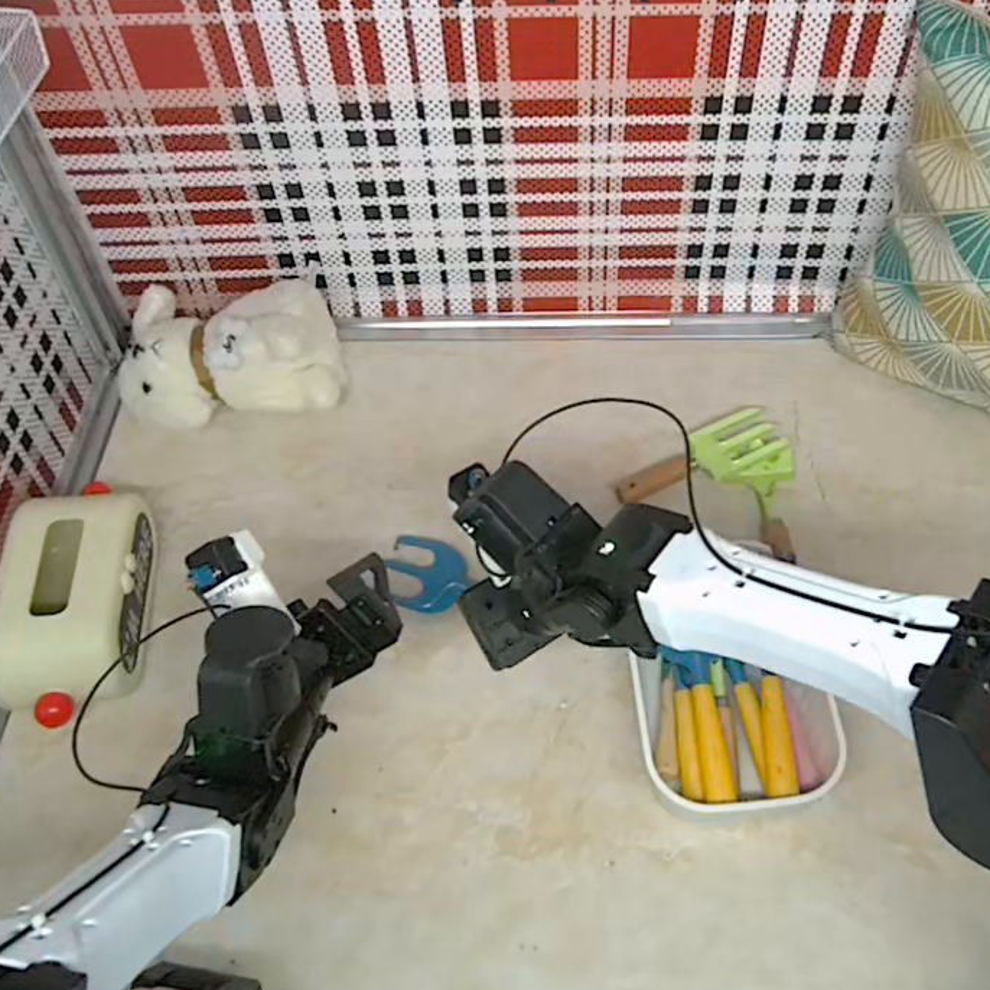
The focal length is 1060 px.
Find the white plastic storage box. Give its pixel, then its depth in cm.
(720, 736), 87.4 cm
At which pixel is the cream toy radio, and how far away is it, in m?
(67, 616), 0.888 m
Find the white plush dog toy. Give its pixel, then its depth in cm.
(279, 347), 106.7 cm
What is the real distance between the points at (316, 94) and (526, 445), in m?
0.472
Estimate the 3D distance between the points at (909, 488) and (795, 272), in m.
0.311
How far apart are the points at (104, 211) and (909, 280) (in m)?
0.865
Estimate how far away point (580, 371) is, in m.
1.247
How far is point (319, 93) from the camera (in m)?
1.051
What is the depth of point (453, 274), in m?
1.258
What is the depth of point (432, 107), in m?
1.070
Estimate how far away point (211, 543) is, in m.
0.768
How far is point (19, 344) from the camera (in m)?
1.094
